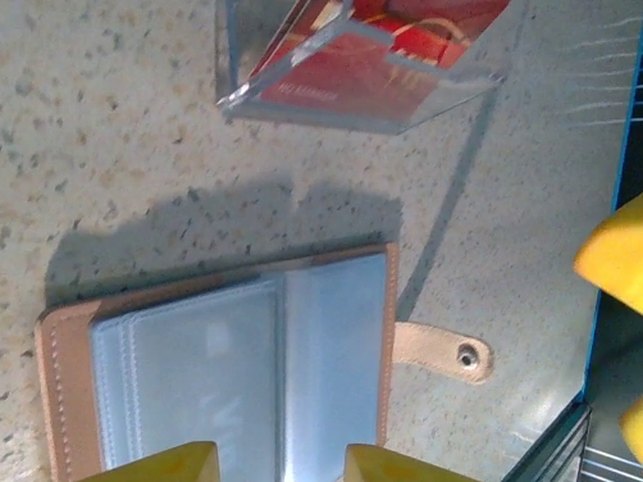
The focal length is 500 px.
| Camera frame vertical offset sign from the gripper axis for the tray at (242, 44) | up |
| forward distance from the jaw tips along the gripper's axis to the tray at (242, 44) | 9.5 centimetres |
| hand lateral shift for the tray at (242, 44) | 1.2 centimetres left |
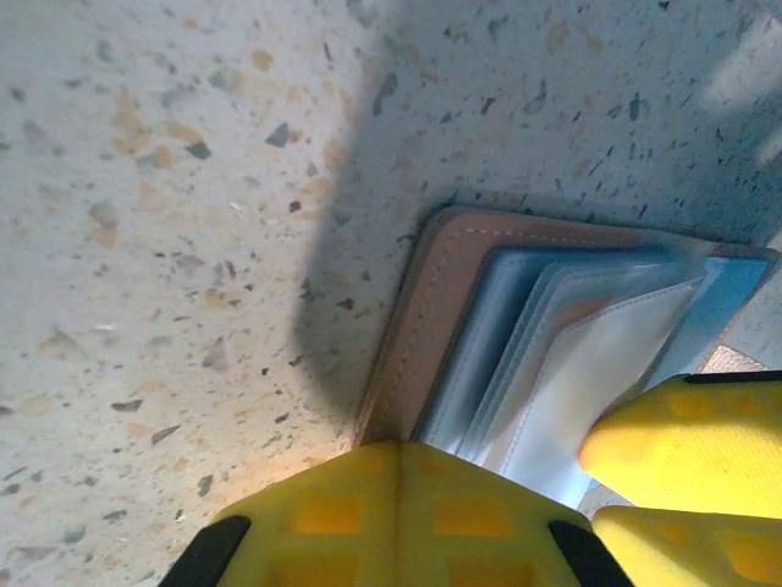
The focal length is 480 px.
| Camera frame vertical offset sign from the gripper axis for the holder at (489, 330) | up |
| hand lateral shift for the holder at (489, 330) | 1.6 centimetres right |
